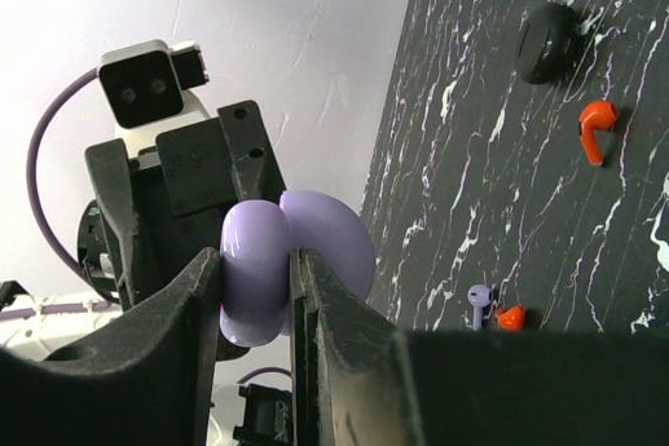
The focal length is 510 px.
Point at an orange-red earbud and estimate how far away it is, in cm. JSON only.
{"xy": [599, 115], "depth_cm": 25.2}
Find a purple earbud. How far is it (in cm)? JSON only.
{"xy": [479, 294], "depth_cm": 34.8}
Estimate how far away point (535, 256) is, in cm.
30.5
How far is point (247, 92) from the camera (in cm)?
77.0
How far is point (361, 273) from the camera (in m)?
0.161
